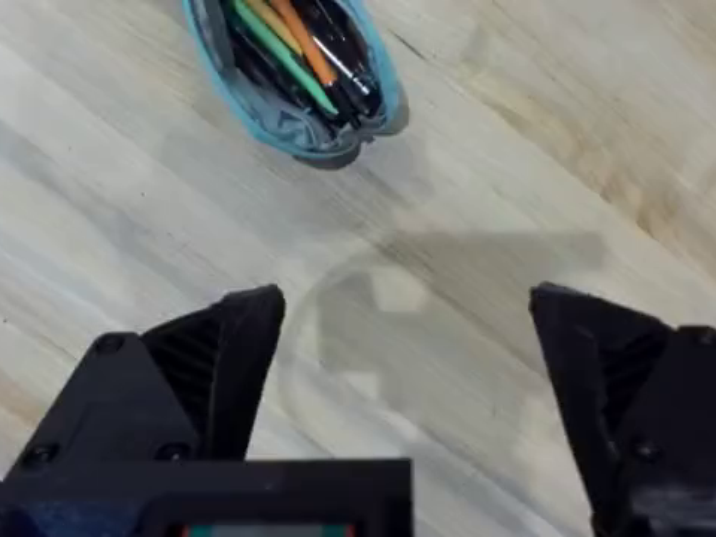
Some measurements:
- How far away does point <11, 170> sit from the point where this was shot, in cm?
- ~42.4 cm
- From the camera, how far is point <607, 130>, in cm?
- ~39.7 cm
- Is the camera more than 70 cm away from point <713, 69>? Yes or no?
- no
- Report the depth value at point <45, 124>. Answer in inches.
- ~16.5 in
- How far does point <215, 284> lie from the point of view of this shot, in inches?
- ~16.6 in
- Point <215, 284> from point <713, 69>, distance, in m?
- ~0.410 m
